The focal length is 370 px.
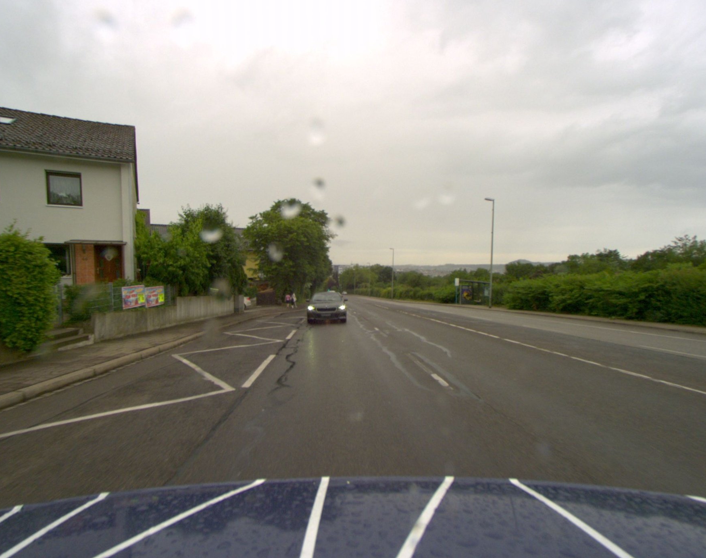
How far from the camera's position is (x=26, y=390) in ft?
17.9

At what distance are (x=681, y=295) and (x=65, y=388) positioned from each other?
77.5 feet

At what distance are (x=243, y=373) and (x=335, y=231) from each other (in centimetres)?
4256

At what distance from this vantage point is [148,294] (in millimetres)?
12814

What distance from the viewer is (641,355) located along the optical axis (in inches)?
369

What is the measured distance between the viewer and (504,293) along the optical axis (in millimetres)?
37523

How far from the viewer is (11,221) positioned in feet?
40.9

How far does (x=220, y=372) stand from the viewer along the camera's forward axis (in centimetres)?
737

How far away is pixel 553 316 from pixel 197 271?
22.1m

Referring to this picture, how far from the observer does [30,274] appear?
731 cm

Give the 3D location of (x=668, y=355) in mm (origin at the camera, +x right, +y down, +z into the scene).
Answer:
(7677, 1907, 9596)

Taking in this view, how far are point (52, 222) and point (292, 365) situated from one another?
11.9m

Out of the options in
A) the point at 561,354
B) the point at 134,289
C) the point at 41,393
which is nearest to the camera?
the point at 41,393

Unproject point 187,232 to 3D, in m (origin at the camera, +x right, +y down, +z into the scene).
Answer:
(-8.29, -2.29, 17.64)

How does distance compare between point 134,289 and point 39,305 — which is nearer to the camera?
point 39,305

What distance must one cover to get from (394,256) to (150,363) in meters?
66.2

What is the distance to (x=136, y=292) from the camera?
1199 cm

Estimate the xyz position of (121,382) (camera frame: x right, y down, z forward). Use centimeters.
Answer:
(-451, 199, 667)

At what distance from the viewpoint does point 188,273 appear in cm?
1616

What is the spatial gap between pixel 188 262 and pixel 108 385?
868cm

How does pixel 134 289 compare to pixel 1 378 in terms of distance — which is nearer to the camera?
pixel 1 378

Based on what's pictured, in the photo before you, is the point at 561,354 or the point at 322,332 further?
the point at 322,332

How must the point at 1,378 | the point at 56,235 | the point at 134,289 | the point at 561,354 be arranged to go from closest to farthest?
the point at 1,378 → the point at 561,354 → the point at 134,289 → the point at 56,235
